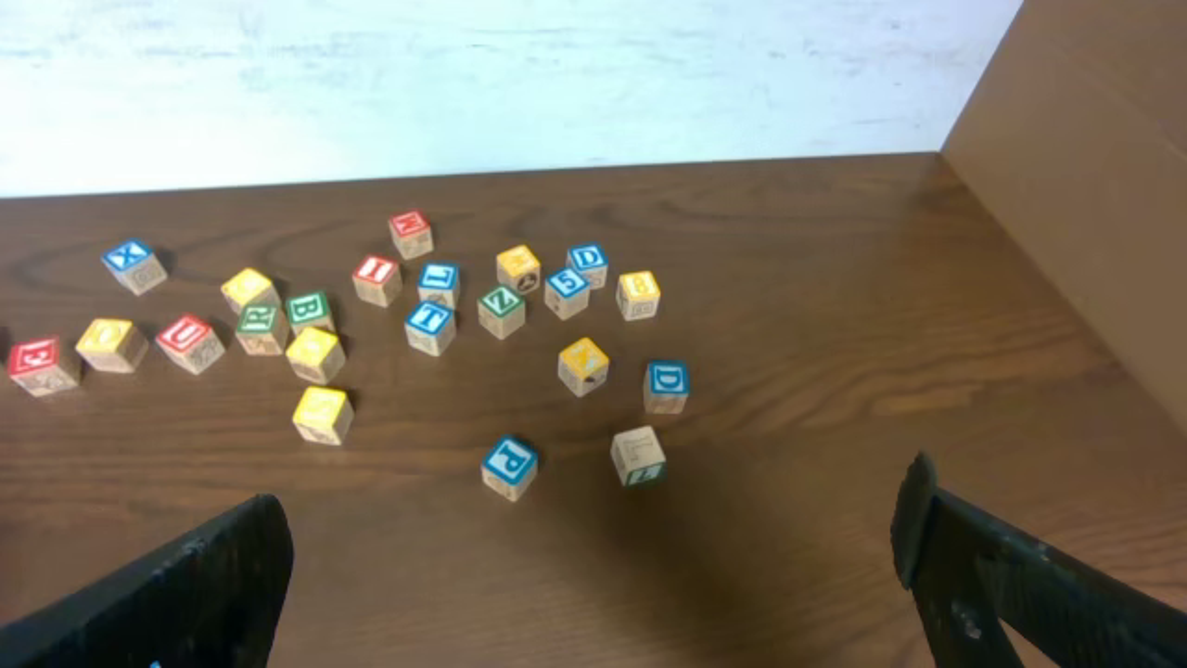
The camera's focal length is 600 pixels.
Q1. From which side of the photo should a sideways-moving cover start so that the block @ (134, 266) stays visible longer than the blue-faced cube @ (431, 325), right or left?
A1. Right

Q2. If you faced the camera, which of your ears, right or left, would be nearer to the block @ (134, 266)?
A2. Right

